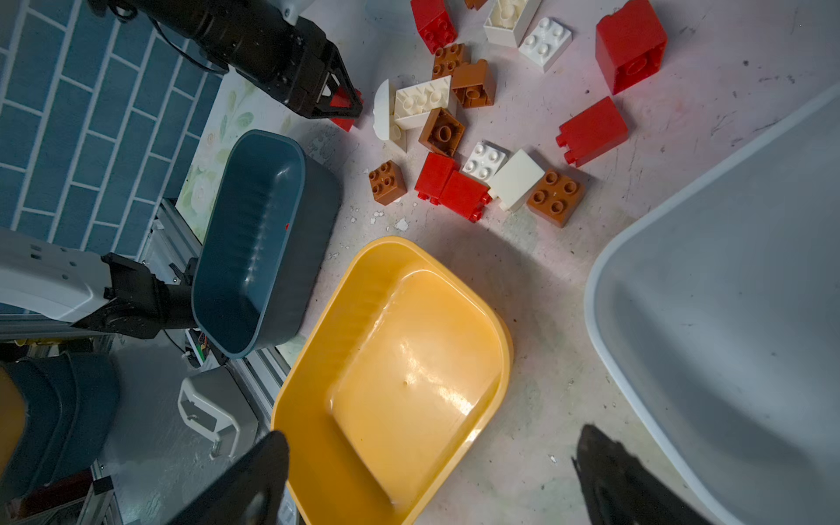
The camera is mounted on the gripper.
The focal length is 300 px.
The yellow tray at <392, 394> is the goal: which vertical direction on screen gets the brown brick at <555, 197> there?
down

Are the fingers to the left of the yellow tray at <392, 394>?
no

Determine whether the cream-white oblong lego at <547, 42> must be displaced right or left in the image frame to align with the gripper.
left

Which way, left or right, should the yellow tray at <392, 394> be dragged across the image to reach the brown brick at <555, 197>?
right

Retreating from the cream-white oblong lego at <547, 42>: gripper down or up in the image?
down

